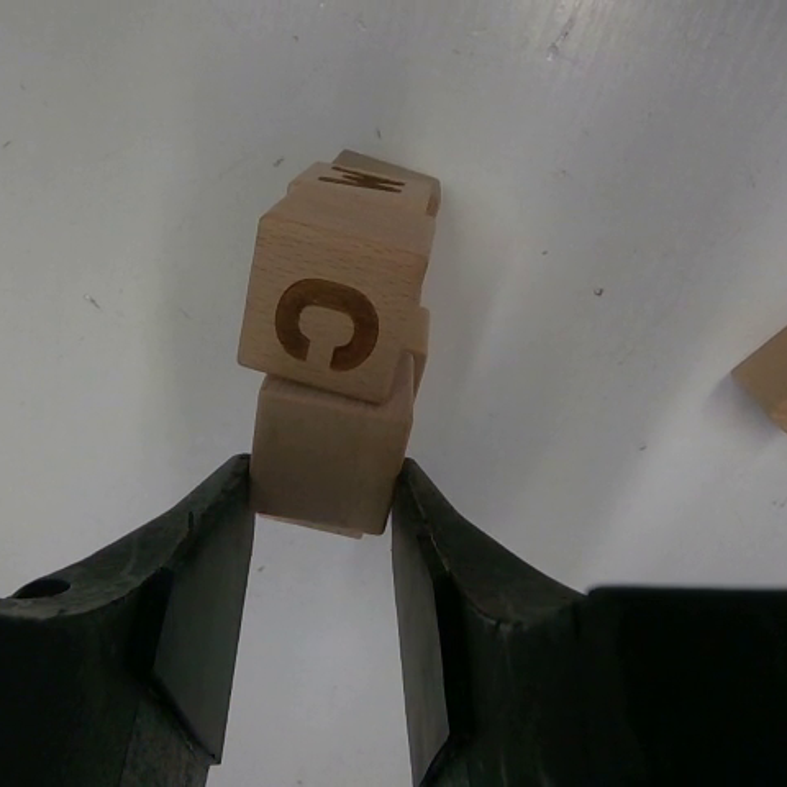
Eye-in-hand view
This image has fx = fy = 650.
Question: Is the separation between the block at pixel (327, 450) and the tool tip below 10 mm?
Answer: no

